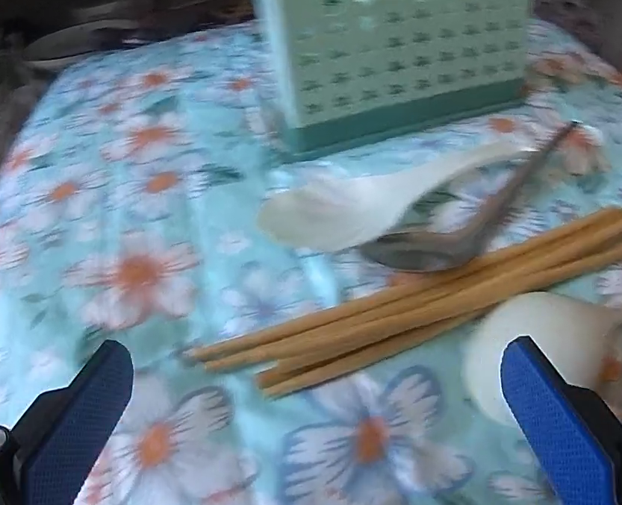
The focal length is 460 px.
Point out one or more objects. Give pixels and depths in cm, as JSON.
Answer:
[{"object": "chopsticks", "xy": [420, 292], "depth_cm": 20.2}, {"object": "white spoon", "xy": [375, 203], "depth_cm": 24.5}]

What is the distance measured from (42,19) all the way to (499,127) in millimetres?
965

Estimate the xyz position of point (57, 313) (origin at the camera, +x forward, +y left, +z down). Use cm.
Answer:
(20.2, 12.5, 3.2)

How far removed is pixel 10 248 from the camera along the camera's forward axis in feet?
0.770

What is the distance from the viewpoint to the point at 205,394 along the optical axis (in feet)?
0.581

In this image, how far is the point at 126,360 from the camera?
0.359 ft

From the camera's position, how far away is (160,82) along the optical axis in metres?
0.368

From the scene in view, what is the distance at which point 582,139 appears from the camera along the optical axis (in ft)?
0.885

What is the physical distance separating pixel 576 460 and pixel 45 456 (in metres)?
0.098

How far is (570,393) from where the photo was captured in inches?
3.20

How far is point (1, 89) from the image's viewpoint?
0.587 metres

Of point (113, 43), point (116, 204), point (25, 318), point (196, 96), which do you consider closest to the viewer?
point (25, 318)

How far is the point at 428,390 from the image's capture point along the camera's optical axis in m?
0.173

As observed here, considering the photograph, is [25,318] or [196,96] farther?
[196,96]

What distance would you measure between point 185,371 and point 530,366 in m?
0.139

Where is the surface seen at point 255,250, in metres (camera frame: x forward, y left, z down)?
(0.233, 0.028, -0.001)

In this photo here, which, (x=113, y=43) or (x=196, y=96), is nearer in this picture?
(x=196, y=96)

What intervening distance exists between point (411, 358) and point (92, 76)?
0.401 meters
